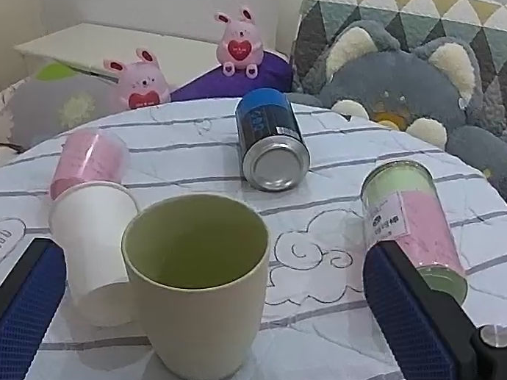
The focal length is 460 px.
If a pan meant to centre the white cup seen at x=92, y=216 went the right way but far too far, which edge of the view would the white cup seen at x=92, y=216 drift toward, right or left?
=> right
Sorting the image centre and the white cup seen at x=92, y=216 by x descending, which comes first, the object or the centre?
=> the centre
